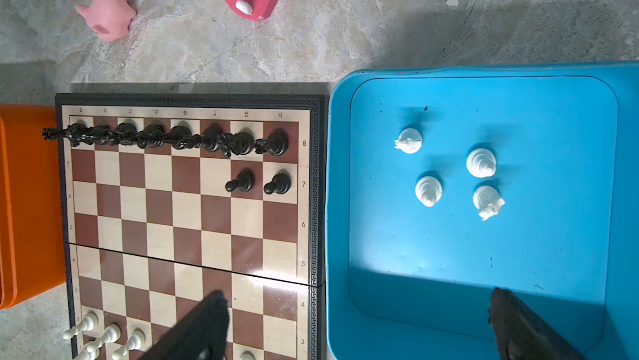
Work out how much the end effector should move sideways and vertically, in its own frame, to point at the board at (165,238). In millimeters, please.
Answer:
left: 177, down: 109
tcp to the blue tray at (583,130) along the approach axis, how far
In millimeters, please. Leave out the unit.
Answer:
114
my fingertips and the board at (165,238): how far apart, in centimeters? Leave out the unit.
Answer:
25.1
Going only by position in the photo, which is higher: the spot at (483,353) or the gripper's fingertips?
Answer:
The gripper's fingertips.
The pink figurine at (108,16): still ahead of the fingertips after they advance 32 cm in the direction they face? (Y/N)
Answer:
N.
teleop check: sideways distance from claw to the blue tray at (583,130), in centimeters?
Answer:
right: 15.4
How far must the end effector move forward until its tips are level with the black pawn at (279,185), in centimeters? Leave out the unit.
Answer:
12.3
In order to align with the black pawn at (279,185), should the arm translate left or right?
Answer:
left
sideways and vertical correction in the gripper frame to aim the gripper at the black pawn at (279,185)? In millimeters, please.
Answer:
left: 58, down: 41
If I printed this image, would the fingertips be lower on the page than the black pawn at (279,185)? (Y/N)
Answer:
Y.
